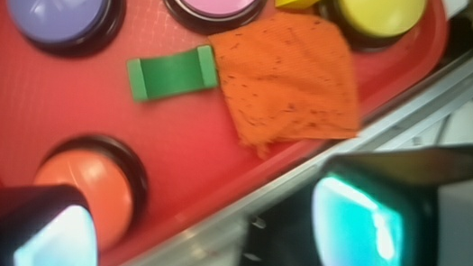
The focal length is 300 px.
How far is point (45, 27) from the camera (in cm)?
19.9
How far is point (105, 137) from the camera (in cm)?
22.5
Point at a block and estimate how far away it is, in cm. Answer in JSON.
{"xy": [172, 73], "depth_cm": 22.1}
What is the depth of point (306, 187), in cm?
22.8
